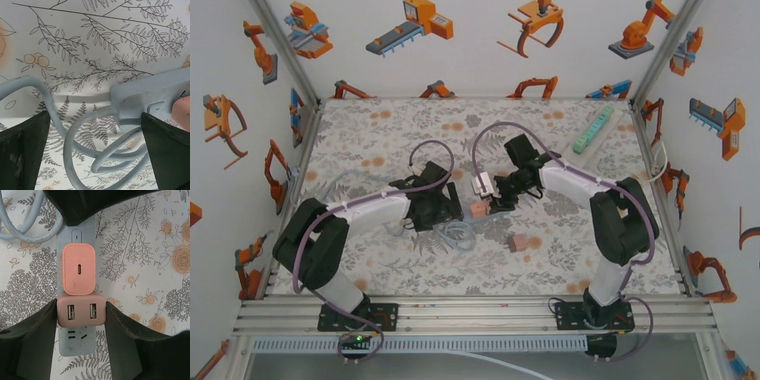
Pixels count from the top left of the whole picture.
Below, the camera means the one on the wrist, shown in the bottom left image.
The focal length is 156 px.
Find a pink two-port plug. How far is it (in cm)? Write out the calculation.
Location: (82, 313)
Edges: (57, 309), (105, 309)
Apparent size = 105 - 57 = 48 px
Real size ≈ 3.9 cm
Depth = focal length × real size / apparent size = 156 × 3.9 / 48 = 12.7 cm
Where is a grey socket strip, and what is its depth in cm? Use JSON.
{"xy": [77, 342], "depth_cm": 18.0}
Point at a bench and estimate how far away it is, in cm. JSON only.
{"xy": [145, 237], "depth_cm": 21.5}
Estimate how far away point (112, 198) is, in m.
0.12
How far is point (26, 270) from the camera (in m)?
0.19
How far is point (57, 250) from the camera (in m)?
0.17
